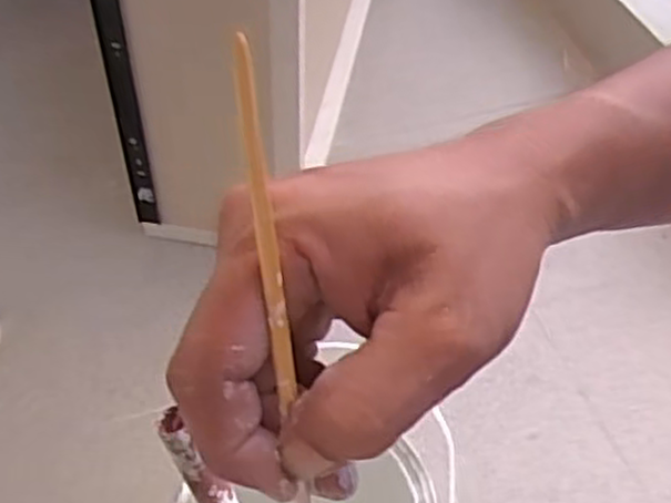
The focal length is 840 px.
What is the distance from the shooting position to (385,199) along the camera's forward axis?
0.223m

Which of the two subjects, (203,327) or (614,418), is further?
(614,418)

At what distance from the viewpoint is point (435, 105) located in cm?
114.8

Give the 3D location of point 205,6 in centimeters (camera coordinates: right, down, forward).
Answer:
(-11.3, -21.4, 72.8)

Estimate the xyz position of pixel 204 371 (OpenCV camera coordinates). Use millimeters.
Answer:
(-33, 31, 213)

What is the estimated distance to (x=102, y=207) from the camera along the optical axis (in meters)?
0.989

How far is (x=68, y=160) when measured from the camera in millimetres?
1021

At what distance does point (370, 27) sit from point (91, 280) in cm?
55.4

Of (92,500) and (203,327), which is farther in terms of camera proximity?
(92,500)

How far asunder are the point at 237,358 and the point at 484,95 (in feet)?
3.253

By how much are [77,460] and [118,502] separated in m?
0.063

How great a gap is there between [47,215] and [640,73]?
2.634 ft

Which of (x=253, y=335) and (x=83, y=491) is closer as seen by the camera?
(x=253, y=335)

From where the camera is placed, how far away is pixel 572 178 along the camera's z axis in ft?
0.856

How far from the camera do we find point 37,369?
2.766 ft

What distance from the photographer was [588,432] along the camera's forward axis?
31.89 inches

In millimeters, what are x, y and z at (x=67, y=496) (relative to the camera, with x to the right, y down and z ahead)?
(-237, 217, 735)

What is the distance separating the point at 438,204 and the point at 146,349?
685 mm

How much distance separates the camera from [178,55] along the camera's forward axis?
0.770 meters

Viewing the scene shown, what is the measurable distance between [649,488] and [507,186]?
63.1cm

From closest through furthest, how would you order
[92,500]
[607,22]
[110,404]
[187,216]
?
[92,500], [110,404], [187,216], [607,22]

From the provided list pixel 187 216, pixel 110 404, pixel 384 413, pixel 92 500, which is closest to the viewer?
pixel 384 413

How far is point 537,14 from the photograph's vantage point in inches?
46.24
